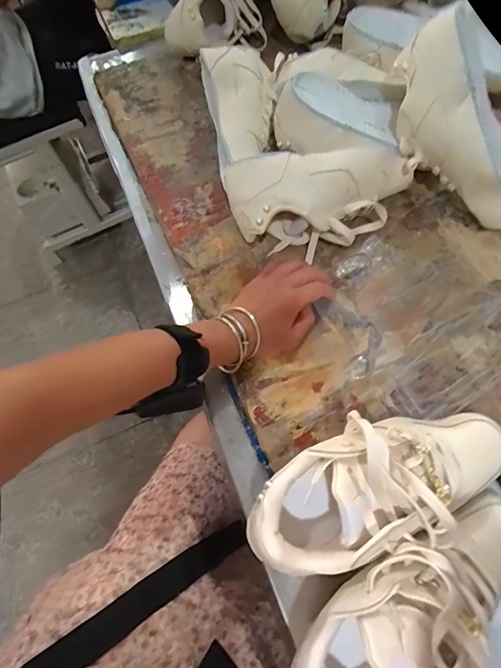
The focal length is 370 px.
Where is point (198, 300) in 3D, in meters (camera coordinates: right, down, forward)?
(-0.065, -0.042, 0.470)

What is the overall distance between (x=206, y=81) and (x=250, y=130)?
0.445 ft

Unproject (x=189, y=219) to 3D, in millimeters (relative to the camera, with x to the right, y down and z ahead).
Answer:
(-86, -161, 522)

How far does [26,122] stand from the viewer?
1.06 meters

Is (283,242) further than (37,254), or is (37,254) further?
(37,254)

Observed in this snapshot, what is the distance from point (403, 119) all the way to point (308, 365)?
0.32 meters

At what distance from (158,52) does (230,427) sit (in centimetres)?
71.3

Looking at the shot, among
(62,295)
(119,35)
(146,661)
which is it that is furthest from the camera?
(62,295)

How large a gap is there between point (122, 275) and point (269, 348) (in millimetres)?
1212

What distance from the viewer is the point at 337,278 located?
46.4cm

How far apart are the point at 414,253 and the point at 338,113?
0.650ft

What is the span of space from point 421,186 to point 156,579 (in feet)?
1.94

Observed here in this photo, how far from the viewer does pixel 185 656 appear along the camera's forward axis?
0.36 metres

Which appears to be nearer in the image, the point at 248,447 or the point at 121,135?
the point at 248,447

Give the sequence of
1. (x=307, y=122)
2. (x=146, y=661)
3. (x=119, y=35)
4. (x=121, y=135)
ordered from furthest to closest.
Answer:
1. (x=119, y=35)
2. (x=121, y=135)
3. (x=307, y=122)
4. (x=146, y=661)

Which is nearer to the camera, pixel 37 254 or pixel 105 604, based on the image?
pixel 105 604

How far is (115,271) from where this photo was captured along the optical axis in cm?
146.8

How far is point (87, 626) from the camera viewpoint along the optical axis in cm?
35.7

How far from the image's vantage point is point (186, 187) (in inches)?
21.48

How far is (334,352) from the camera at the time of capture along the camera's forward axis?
0.43 metres

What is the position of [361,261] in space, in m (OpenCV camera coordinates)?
(0.142, -0.092, 0.472)

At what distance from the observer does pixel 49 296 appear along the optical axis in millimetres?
1465

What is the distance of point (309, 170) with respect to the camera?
1.289 ft
